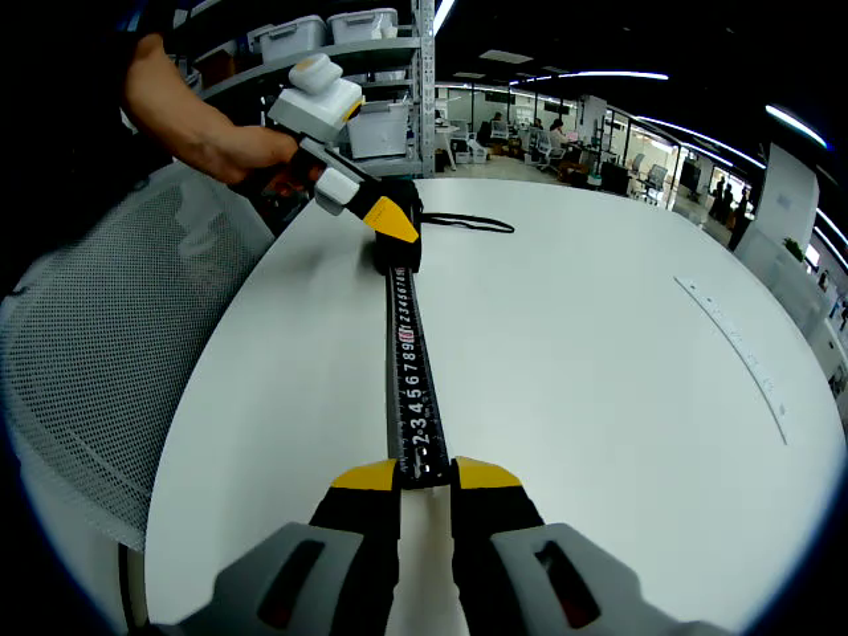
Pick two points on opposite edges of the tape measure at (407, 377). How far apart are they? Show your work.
True span ~ 2.5 cm
Endpoints: (389, 381), (430, 373)
Span in the image = sqrt((430 - 389)**2 + (381 - 373)**2) = 42 px
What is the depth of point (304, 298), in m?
0.247
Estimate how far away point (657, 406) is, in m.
0.149
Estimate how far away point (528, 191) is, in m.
0.527
